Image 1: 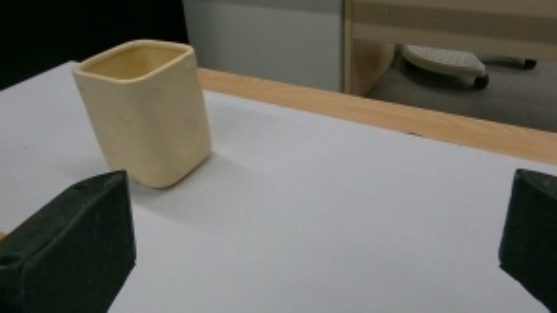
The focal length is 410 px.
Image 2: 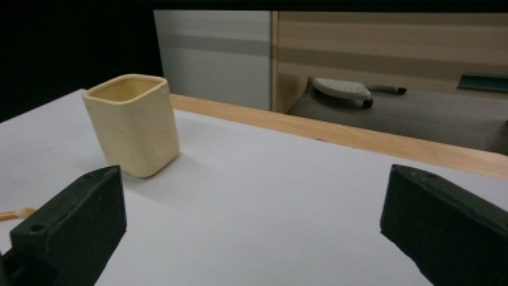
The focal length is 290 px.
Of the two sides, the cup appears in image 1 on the left.
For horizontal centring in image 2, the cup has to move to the right.
